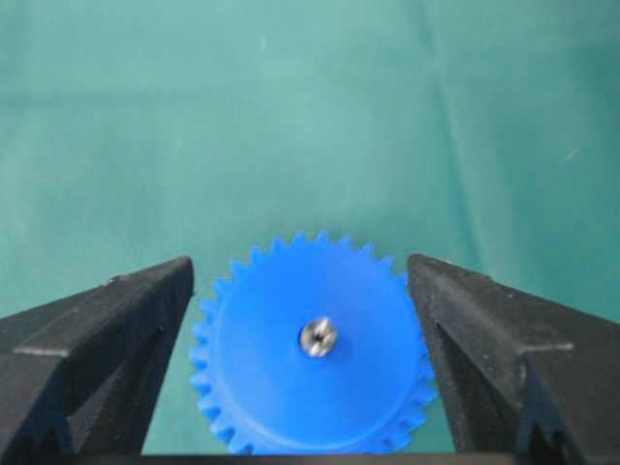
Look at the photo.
Does the point at x=539, y=216 fall at a range of less than 30 centimetres from the camera? Answer yes or no. Yes.
Taking depth into account, what's the distance between the point at x=309, y=108 and the point at x=567, y=200? [cm] Leave out the unit. 10.6
What's the camera's distance to the point at x=404, y=174? [cm] Leave out the unit. 24.4
What distance is the point at x=111, y=165 from the camera at? [cm] Leave out the unit. 24.8
Find the distance between the point at x=309, y=108 and the camera. [cm] Leave out the unit. 25.5
Under 53 centimetres from the camera, the point at x=567, y=200? Answer yes or no. Yes.
